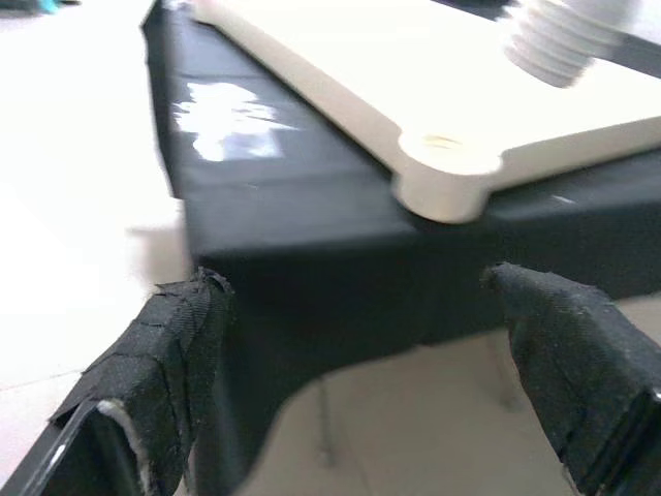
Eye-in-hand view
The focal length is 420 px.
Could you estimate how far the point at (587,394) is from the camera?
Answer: 7.0 cm
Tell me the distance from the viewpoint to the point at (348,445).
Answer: 81.1 cm
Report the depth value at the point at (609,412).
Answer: 6.5 cm
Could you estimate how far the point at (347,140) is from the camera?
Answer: 31.0 cm
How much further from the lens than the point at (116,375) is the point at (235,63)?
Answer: 36.0 cm
